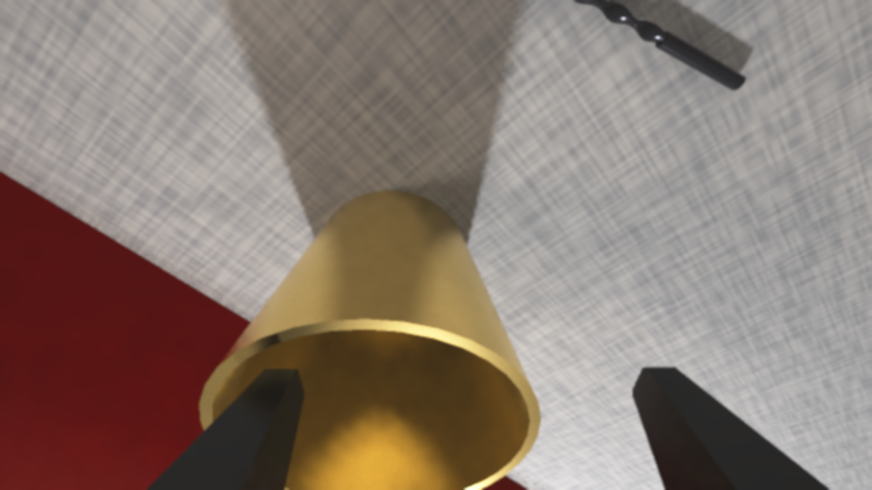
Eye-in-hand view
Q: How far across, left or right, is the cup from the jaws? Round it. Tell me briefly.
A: Estimate: 1 inch left.
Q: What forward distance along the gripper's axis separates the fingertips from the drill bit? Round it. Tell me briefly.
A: The drill bit is 3 inches ahead.
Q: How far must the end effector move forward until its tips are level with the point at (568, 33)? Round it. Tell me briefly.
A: Still 3 inches.
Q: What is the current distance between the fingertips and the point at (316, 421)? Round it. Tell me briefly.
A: That's about 3 inches.
